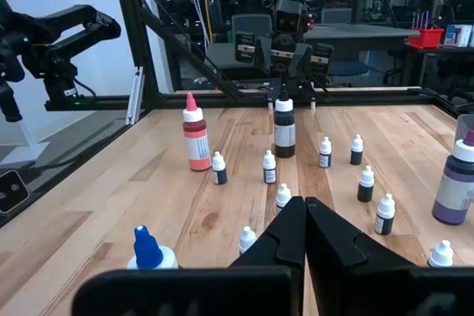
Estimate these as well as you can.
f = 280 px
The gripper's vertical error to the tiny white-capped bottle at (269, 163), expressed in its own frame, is 8.9 cm down.
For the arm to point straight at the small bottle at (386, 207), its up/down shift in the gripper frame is 9.6 cm down.
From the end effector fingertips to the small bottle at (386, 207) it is 21.8 cm.
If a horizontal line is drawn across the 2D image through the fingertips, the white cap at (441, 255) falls below it.
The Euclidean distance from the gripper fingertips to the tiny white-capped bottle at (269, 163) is 29.1 cm.
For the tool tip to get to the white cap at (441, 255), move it 12.6 cm to the right, 10.3 cm down and 9.7 cm forward.
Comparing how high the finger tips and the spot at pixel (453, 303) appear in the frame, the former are higher.
